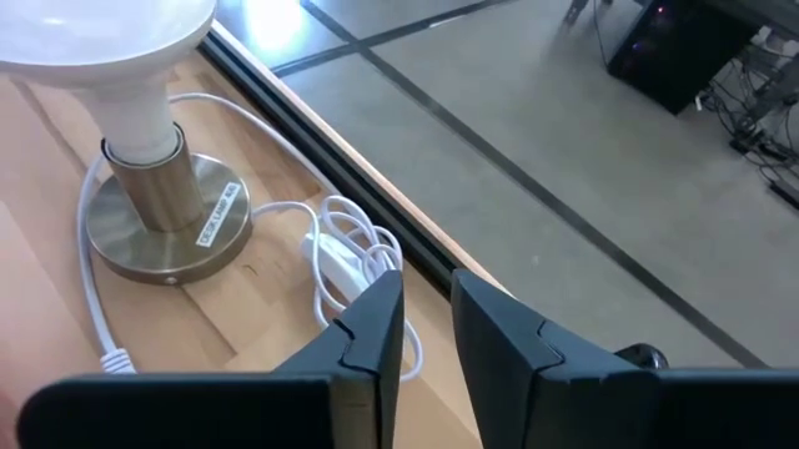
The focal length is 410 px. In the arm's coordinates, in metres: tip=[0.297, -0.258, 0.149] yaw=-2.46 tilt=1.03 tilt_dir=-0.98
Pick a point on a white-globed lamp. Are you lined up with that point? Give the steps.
White-globed lamp: at (95, 48)
Spot straight below the gripper: (371, 422)
Gap right in the picture ≈ -0.113 m
Gap up in the picture ≈ 0.072 m
Picture right, in the arm's axes = (cos(yaw), sin(yaw)) = (cos(-2.46), sin(-2.46)) = (-0.777, -0.630)
Picture up, in the arm's axes = (-sin(yaw), cos(yaw)) = (0.630, -0.777)
Move = gap right × picture right + gap up × picture up = -0.113 × (-0.777, -0.630) + 0.072 × (0.630, -0.777) = (0.133, 0.015) m
New position = tip + move = (0.297, -0.258) + (0.133, 0.015) = (0.430, -0.243) m
Distance to move = √(0.133² + 0.015²) = 0.134 m
Lined up (within 0.02 m)? 0.134 ≥ 0.02, so no
